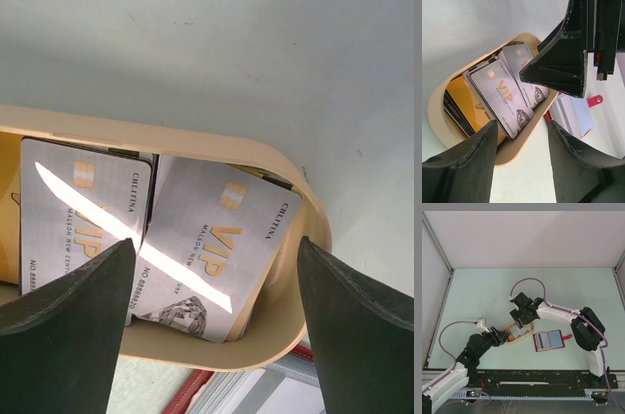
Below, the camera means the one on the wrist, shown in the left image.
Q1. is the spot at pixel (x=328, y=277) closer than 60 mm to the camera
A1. no

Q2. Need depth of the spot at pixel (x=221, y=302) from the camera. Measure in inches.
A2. 6.9 in

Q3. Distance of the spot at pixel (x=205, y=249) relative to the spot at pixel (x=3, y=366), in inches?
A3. 4.3 in

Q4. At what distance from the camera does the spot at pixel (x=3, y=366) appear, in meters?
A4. 0.060 m

